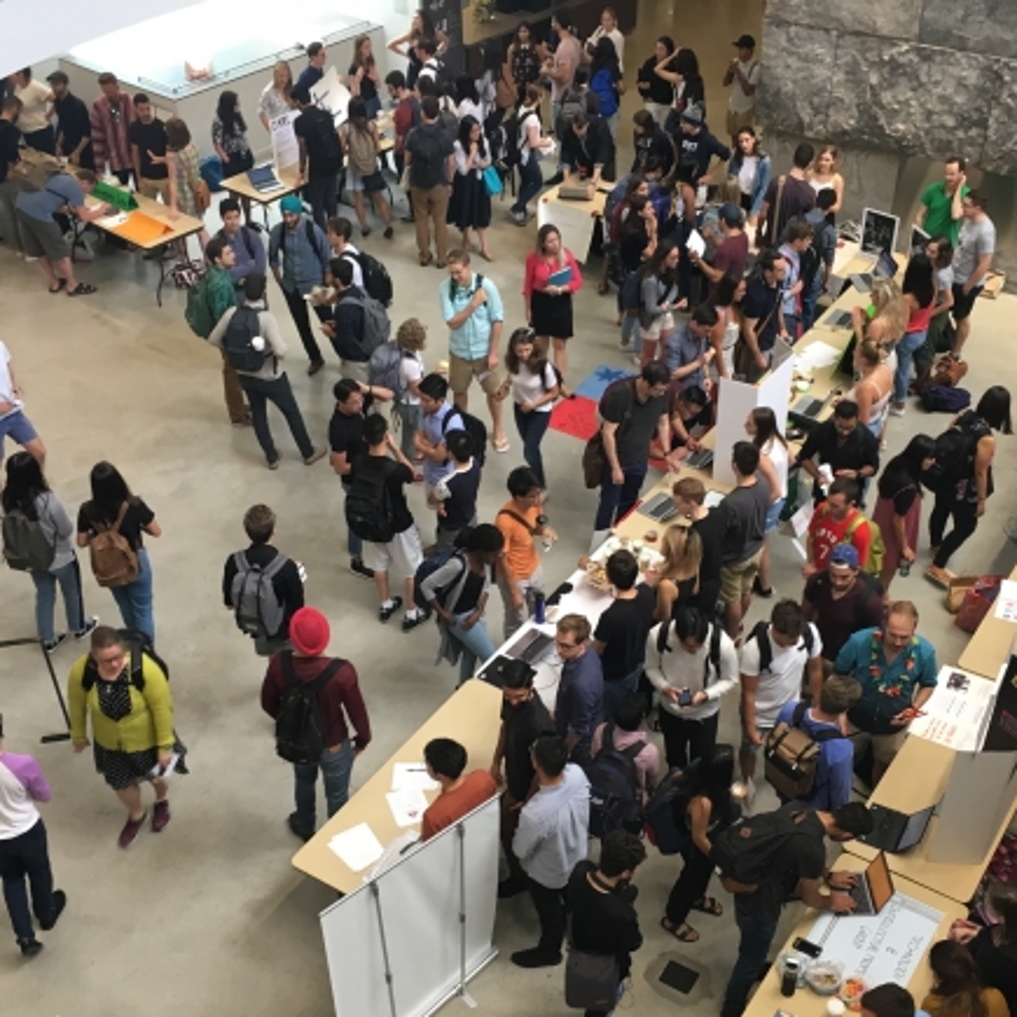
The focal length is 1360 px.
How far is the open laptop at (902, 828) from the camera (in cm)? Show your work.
Edges: (869, 811), (934, 812)
True size ≈ 30.6 cm
Size in pixels = sqrt((934 - 869)^2 + (812 - 811)^2) = 65 px
Distance from the camera = focal length * true size / size in pixels = 1360 * 30.6 / 65 = 640.2 cm
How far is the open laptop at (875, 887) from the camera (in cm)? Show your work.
Edges: (889, 868), (853, 912)
True size ≈ 25.5 cm
Size in pixels = sqrt((889 - 853)^2 + (912 - 868)^2) = 57 px
Distance from the camera = focal length * true size / size in pixels = 1360 * 25.5 / 57 = 608.4 cm
